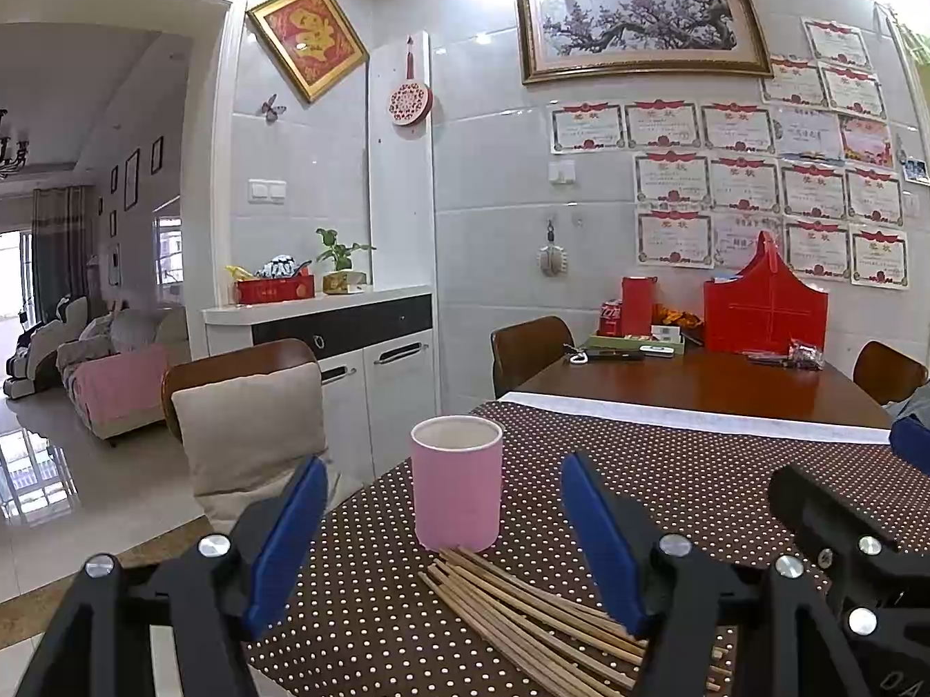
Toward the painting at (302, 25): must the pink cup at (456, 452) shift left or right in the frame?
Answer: Left.
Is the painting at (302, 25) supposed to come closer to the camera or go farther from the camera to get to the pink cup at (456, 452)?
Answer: Closer.
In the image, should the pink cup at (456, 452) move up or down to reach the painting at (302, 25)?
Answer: Up.
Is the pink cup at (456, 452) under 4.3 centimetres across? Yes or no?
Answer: No.
